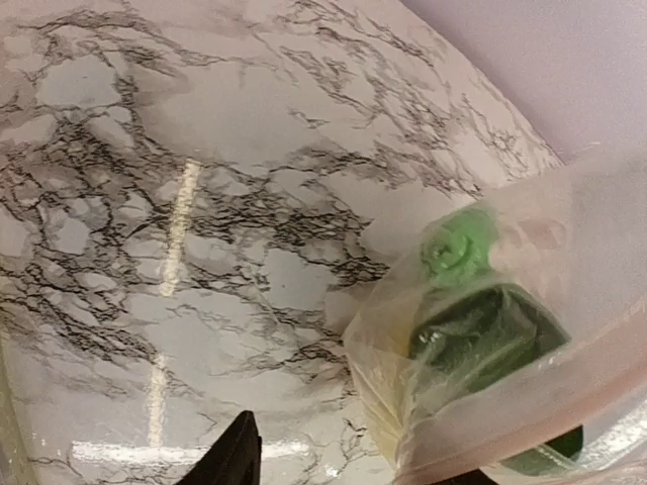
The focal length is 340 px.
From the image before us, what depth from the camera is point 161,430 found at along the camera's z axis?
18.5cm

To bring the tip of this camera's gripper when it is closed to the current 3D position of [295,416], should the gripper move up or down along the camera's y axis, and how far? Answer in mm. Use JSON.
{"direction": "down", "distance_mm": 77}

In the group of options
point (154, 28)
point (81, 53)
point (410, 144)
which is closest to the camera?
point (81, 53)

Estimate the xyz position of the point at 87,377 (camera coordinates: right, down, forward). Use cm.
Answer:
(-14.8, 7.8, 16.2)

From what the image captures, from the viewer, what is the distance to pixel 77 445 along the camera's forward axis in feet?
0.498

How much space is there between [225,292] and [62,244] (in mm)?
111

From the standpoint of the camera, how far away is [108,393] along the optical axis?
0.554 ft

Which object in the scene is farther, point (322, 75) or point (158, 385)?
point (322, 75)

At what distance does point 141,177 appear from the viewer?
0.611ft

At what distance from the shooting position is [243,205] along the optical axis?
225mm

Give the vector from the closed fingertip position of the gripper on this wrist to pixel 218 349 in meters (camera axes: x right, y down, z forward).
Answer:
(-0.075, 0.013, 0.119)

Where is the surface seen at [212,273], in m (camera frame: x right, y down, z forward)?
(-0.076, 0.016, 0.212)

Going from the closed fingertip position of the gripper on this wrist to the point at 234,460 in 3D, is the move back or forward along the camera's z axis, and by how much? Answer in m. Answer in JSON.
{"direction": "back", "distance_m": 0.026}

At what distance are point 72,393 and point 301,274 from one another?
0.593ft

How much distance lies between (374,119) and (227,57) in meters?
0.141

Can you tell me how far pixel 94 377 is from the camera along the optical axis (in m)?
0.165

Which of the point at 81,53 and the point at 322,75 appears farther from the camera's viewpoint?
the point at 322,75

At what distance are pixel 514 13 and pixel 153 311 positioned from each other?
0.493 m

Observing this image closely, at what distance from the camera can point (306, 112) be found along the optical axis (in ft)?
0.834

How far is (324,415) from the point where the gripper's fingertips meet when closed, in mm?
184

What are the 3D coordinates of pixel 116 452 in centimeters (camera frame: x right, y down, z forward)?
(-14.0, 13.3, 16.6)

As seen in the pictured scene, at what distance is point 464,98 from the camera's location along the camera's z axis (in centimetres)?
38.3

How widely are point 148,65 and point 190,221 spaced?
4.47 inches

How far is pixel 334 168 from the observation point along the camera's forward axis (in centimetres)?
26.7

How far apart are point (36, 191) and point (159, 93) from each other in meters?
0.101

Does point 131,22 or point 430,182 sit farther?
point 430,182

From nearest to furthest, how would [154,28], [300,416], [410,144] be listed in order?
1. [154,28]
2. [300,416]
3. [410,144]
